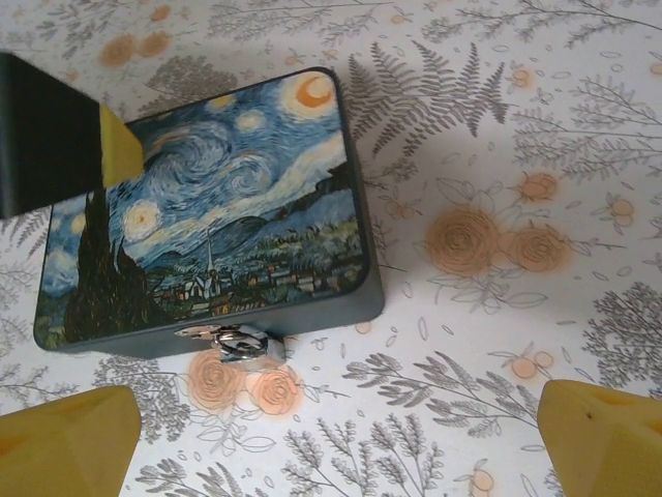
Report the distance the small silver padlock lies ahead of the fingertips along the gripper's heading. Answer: The along-axis distance from the fingertips to the small silver padlock works out to 9.6 cm.
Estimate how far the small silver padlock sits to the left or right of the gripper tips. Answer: The left/right displacement of the small silver padlock relative to the tool tip is 4.5 cm left.
